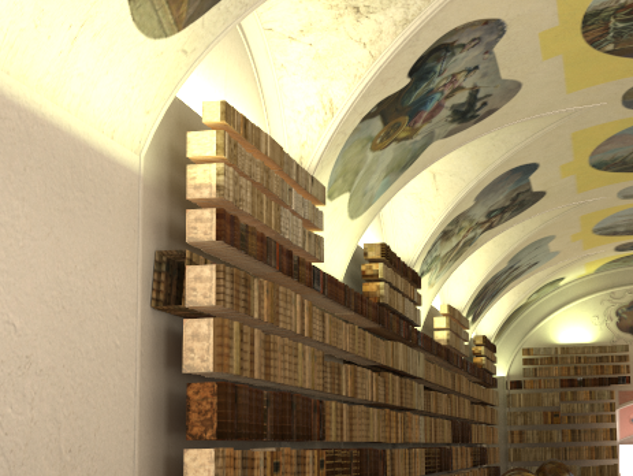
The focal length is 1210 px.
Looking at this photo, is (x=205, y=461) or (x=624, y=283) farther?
(x=624, y=283)

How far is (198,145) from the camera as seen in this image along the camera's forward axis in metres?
10.8

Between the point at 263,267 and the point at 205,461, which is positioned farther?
the point at 263,267

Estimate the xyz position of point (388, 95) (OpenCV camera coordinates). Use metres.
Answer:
(0.91, -1.78, 15.13)

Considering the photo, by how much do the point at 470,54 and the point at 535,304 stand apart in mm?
24527

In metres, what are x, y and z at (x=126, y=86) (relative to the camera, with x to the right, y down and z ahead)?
(-1.48, -1.19, 9.79)

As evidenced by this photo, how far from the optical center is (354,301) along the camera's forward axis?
636 inches

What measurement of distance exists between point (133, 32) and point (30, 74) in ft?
4.22

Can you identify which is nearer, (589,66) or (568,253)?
(589,66)

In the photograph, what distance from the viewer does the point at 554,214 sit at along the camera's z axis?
2795 centimetres

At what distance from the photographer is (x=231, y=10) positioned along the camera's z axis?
35.1ft

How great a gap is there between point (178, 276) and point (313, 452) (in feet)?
10.3

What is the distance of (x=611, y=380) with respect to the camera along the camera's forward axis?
37356mm

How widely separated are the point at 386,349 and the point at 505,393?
21.6 m

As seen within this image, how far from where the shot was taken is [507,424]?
37944mm

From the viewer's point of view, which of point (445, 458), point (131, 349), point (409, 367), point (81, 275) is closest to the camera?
point (81, 275)

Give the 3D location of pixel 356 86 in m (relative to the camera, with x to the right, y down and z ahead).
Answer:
(0.47, -1.78, 14.34)

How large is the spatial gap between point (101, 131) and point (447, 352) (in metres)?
16.7

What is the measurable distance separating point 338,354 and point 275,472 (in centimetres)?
430

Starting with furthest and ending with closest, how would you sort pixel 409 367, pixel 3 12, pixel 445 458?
pixel 445 458, pixel 409 367, pixel 3 12

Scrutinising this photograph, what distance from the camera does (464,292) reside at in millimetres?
29748

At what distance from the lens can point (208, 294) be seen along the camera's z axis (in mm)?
10574

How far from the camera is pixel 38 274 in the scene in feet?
27.8
